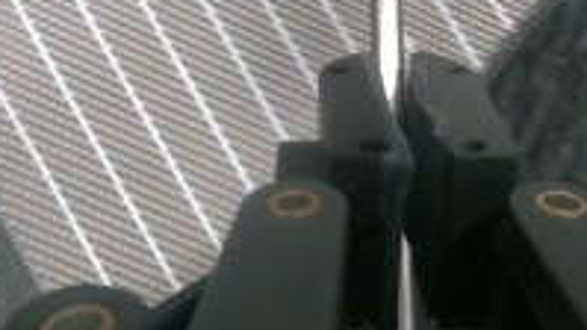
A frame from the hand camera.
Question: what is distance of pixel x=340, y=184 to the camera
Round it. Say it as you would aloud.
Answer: Nine centimetres.

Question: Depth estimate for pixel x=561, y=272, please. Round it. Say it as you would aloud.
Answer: Six centimetres.

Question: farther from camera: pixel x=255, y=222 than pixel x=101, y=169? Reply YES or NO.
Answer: NO.

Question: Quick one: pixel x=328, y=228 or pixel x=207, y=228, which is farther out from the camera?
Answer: Pixel x=207, y=228.

